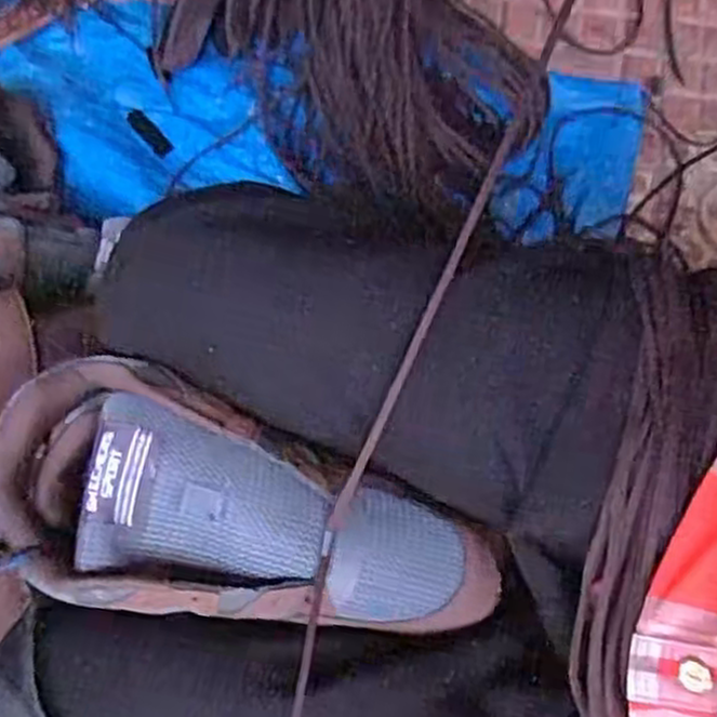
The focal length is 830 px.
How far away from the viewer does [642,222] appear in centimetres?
81.4

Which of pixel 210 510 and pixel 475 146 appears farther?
pixel 475 146

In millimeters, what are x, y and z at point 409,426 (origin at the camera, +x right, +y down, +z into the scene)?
(25, 34, 396)

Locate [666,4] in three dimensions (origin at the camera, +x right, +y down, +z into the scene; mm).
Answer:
(322, -363, 881)

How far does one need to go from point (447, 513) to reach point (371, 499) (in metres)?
0.037

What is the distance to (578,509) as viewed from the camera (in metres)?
0.373

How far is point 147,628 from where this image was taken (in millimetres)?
365

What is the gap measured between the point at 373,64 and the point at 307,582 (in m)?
0.564

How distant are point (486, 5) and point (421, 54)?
0.111 metres

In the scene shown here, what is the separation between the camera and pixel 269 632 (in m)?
0.372

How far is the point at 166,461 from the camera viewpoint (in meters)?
0.349

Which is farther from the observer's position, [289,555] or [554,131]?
[554,131]

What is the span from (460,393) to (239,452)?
0.109m

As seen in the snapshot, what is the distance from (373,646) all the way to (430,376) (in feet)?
0.424

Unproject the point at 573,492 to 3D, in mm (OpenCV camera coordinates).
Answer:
(100, 63, 375)

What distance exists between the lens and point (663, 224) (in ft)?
2.699

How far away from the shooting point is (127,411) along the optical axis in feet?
1.153

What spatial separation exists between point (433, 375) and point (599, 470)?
0.089 metres

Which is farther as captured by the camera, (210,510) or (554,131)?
(554,131)

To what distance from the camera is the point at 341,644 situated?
0.372 meters

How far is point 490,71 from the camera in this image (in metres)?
0.817
